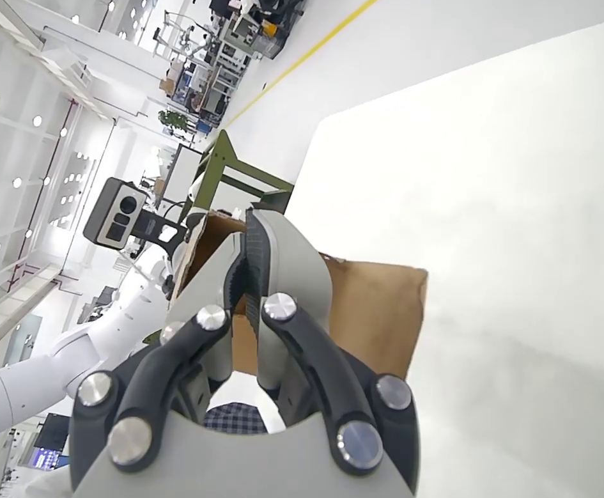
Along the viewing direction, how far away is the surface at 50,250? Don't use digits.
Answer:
Five hundred twenty-nine centimetres.
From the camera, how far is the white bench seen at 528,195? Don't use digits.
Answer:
Twenty-eight centimetres.
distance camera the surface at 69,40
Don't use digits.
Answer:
Three hundred ninety centimetres.
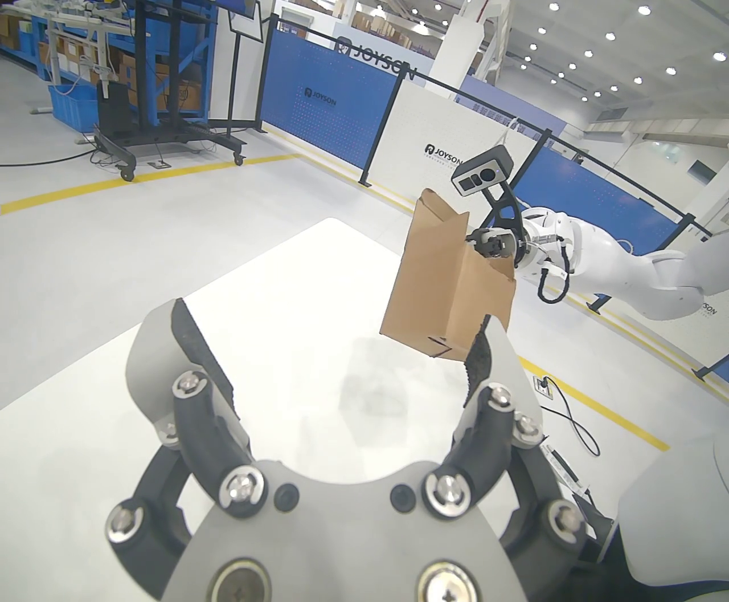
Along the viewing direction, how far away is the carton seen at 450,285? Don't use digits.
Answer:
Twenty-one centimetres.
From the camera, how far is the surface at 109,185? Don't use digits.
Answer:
One hundred fifty-six centimetres.
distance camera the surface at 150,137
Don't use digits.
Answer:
One hundred eighty-five centimetres.
